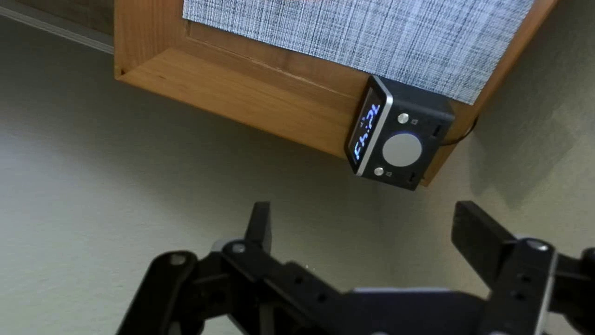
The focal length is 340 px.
How wide does the hand have to open to take the alarm clock at (403,119)? Round it. Approx. 0.09 m
From this photo, how wide is the pale round button at (401,149)? Round it. Approx. 0.04 m
How far off is the alarm clock at (403,119) from whoever took this picture? Round it. Approx. 0.33 m
